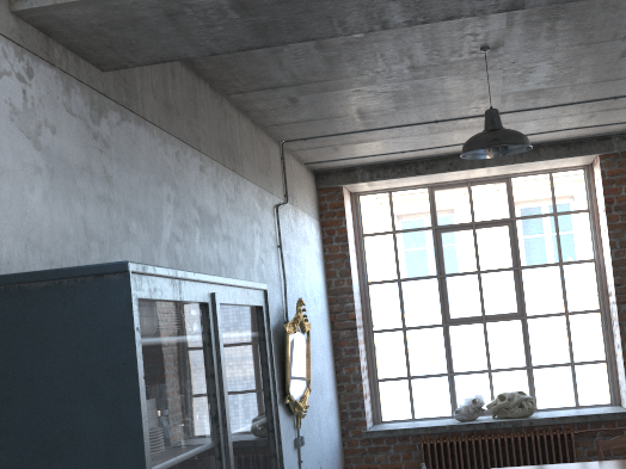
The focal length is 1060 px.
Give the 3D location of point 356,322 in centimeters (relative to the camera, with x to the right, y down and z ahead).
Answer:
(51, 103, 1238)

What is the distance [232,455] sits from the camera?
4784mm

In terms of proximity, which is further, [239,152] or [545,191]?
[545,191]

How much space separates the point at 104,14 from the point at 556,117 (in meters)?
6.92

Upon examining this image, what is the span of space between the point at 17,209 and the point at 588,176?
971 cm

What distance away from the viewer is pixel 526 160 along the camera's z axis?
39.8 feet

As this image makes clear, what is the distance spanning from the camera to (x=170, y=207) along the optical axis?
6342 millimetres

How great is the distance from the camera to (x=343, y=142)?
424 inches

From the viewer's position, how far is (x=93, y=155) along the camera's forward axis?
5134 millimetres

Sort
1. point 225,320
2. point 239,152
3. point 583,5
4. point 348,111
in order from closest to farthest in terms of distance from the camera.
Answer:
point 225,320 → point 583,5 → point 239,152 → point 348,111

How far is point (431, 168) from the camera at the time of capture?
484 inches

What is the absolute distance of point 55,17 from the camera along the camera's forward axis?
176 inches

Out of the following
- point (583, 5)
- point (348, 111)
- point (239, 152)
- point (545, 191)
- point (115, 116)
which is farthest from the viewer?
point (545, 191)

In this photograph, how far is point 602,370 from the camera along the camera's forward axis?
12.7m

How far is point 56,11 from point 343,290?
8319mm

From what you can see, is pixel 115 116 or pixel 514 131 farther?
pixel 514 131

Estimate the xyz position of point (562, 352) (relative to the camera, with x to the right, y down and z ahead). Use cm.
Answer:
(297, 141, 1275)

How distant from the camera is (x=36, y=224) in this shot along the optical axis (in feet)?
14.3

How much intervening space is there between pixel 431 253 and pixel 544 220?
140cm

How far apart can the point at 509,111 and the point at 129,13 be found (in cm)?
611

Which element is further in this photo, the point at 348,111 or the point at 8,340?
the point at 348,111

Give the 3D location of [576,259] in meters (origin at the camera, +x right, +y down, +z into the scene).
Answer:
(3.14, 0.30, 12.81)

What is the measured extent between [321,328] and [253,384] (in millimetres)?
6247
